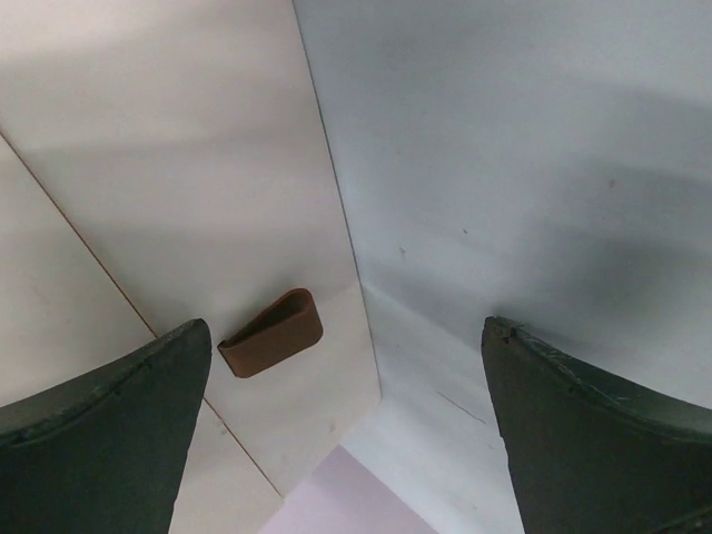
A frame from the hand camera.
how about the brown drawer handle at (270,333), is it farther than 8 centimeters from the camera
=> Yes.
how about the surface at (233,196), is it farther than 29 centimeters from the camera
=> No.
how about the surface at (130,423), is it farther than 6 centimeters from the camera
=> Yes.
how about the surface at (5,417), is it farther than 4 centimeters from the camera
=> Yes.
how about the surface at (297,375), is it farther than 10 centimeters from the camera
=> Yes.
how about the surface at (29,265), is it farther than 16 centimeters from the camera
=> No.
